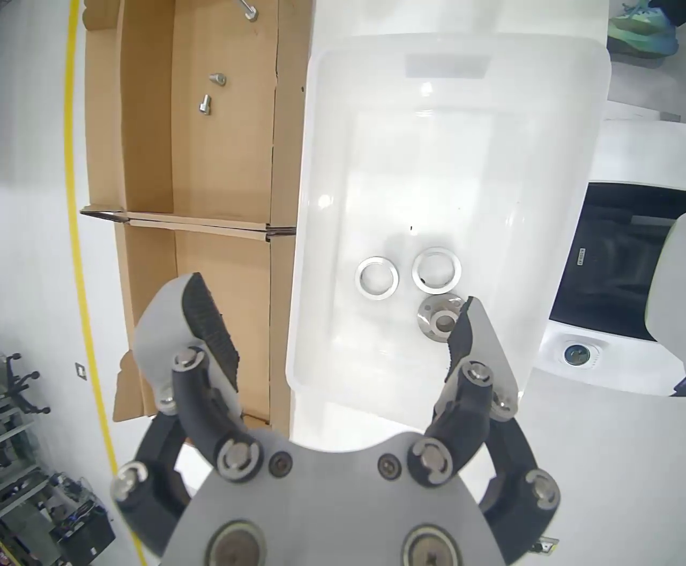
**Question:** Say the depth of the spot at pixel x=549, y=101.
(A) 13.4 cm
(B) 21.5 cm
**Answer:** B

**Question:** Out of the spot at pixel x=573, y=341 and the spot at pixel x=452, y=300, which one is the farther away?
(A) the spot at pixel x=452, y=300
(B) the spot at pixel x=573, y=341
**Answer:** B

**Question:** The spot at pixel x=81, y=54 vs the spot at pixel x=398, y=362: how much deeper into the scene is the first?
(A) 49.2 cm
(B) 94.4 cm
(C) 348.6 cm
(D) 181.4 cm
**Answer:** B

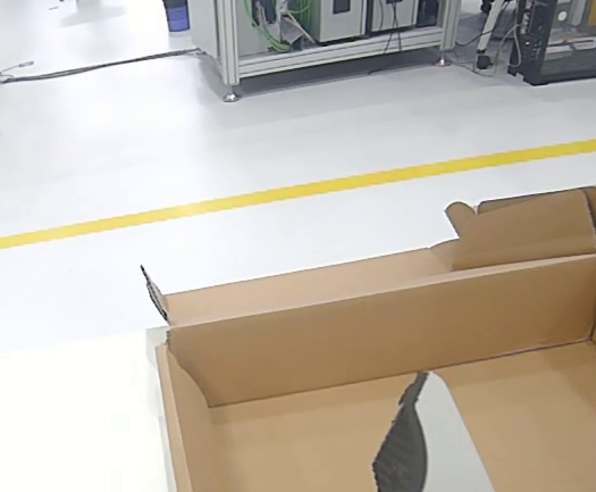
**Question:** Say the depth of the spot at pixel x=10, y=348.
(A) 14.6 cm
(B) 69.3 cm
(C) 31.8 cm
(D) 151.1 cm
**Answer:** D

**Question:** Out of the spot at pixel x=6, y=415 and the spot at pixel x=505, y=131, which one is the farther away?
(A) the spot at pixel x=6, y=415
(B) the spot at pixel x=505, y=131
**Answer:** B

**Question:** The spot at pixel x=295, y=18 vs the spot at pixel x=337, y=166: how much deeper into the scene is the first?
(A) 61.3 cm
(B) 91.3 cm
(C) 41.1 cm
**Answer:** B

